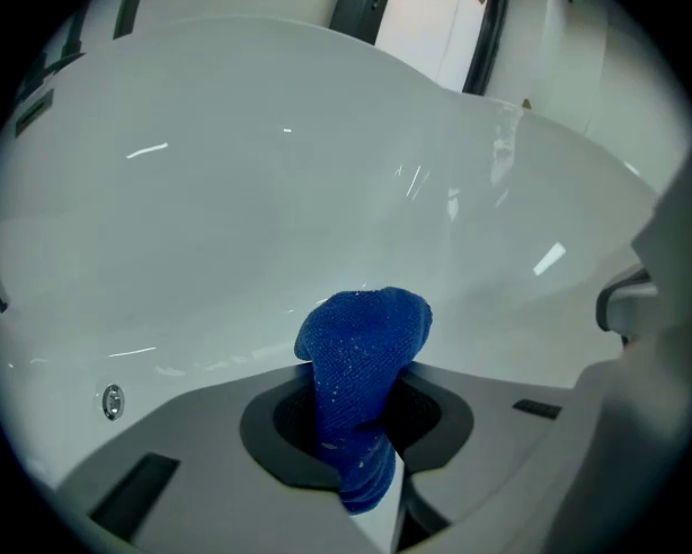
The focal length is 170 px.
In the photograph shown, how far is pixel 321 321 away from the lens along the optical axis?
88 millimetres

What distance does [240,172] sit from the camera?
0.522 feet

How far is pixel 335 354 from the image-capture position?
0.08m

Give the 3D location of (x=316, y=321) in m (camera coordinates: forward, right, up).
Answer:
(0.090, -0.016, -0.024)

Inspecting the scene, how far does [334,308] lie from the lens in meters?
0.09

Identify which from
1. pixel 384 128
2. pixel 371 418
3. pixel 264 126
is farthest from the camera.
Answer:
pixel 384 128

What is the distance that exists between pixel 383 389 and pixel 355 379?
1.6 centimetres

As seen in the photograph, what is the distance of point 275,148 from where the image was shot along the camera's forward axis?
163mm

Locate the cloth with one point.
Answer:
[363, 360]

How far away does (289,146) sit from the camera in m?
0.17

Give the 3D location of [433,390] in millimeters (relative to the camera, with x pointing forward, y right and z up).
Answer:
(60, 37, -49)

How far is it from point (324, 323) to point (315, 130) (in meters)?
0.22

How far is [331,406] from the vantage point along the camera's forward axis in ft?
0.23

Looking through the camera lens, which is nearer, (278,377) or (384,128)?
(278,377)

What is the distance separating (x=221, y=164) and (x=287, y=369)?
214mm

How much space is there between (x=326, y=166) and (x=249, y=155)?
0.10 metres

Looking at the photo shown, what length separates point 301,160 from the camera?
0.609 feet

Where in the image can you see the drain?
[113, 399]

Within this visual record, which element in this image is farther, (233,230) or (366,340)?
(233,230)
